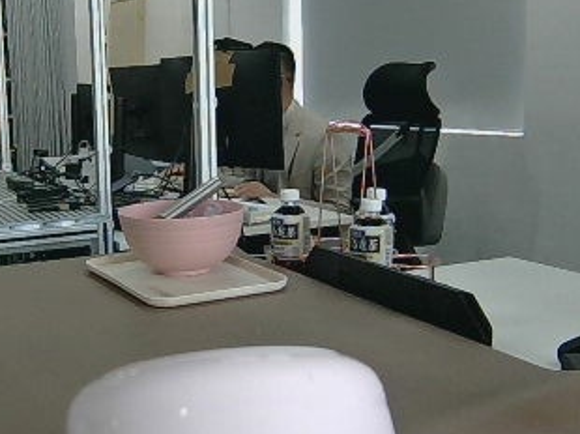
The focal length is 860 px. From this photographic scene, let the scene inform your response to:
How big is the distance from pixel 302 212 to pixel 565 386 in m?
0.640

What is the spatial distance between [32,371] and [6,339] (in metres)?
0.122

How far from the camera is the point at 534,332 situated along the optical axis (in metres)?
1.361

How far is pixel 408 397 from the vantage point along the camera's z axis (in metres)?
0.826

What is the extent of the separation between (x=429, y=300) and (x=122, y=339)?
37.0 cm

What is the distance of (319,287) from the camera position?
1247mm

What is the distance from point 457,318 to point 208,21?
727mm

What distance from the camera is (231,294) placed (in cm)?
118.4

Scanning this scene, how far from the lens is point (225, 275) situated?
4.246ft

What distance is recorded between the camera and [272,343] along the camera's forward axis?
991 mm

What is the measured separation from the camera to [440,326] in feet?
3.441

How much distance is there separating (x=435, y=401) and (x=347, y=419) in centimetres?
70.7

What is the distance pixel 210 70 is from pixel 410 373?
2.567 ft

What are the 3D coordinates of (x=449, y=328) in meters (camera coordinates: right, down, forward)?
(0.183, 0.129, 1.037)

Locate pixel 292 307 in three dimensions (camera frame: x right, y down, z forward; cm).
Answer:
(0.3, 11.8, 113.5)

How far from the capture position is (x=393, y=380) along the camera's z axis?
871 millimetres

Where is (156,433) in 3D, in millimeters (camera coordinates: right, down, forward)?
(-21, 34, 136)

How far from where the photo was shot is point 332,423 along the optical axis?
0.137 metres
